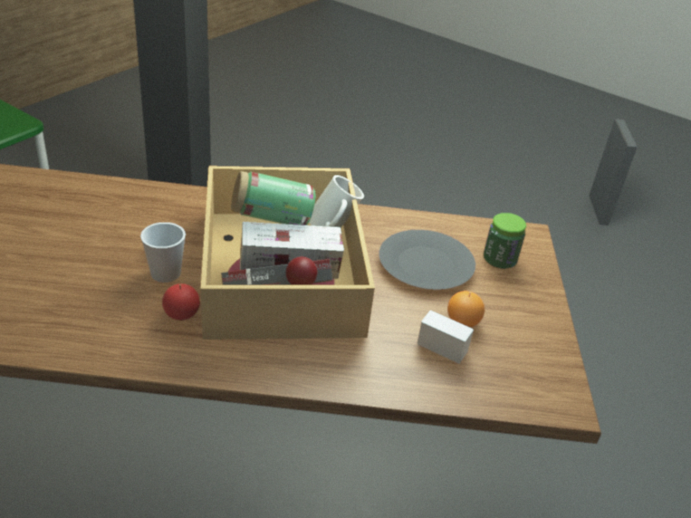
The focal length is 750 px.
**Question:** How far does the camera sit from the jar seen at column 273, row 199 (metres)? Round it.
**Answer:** 1.4

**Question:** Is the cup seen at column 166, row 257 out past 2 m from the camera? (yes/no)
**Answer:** No

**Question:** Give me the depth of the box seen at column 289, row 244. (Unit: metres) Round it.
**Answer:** 1.4

